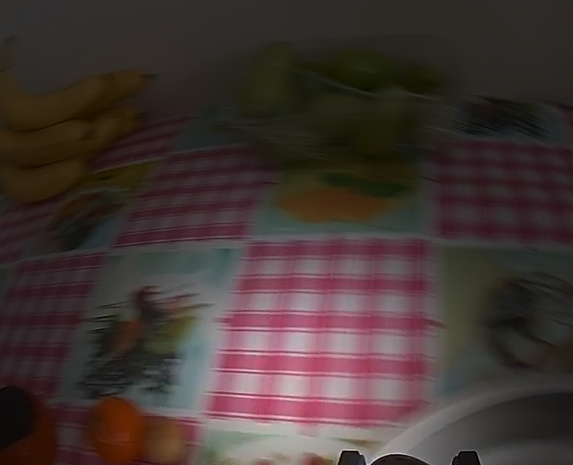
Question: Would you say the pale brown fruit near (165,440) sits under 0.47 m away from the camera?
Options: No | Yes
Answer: Yes

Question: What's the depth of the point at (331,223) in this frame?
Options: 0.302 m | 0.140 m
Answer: 0.302 m

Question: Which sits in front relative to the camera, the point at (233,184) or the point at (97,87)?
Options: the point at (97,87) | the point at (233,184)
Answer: the point at (233,184)

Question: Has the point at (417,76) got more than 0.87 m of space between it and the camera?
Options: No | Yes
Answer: No

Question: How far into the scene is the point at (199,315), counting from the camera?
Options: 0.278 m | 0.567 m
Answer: 0.278 m

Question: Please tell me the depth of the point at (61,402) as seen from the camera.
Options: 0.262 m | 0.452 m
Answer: 0.262 m

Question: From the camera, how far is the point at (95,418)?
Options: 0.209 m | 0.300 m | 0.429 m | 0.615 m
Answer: 0.209 m

